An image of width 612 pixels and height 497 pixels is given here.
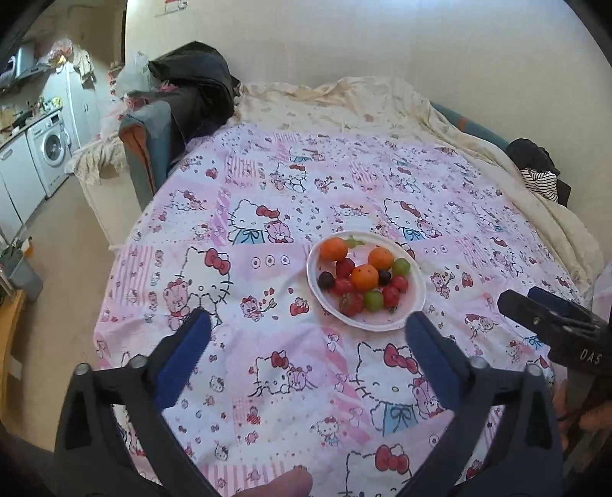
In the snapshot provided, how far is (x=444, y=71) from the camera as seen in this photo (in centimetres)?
107.3

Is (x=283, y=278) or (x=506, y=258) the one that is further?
(x=506, y=258)

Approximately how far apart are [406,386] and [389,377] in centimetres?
2.7

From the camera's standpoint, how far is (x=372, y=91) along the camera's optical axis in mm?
1243

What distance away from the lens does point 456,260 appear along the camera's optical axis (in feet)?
1.31

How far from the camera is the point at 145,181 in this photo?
42.6cm

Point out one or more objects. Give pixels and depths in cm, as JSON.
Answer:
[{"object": "pink sheet", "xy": [268, 214], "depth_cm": 44.1}]

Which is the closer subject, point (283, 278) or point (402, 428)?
point (402, 428)

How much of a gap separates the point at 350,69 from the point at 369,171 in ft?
3.92

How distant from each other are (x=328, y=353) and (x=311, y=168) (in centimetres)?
46.8

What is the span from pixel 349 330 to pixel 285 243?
0.559 feet

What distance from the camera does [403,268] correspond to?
1.219 ft

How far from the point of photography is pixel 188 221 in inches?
14.45

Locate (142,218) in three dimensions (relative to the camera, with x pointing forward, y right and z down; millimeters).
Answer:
(334, -287, -48)

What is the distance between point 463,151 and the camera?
2.854ft

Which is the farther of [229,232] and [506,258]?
[506,258]

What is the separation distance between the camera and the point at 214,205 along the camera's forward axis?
40.8 cm

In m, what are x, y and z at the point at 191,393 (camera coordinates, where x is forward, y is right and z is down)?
(0.194, -0.125, 0.158)
